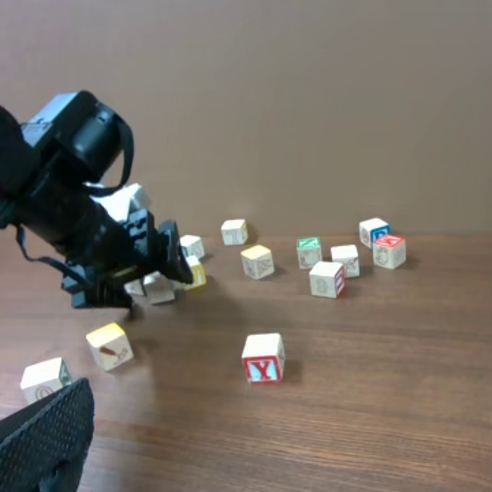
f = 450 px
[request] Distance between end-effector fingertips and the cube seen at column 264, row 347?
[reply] 11.6 in.
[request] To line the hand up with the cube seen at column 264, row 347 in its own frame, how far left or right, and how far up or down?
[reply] 1.5 in left, 6.6 in down.
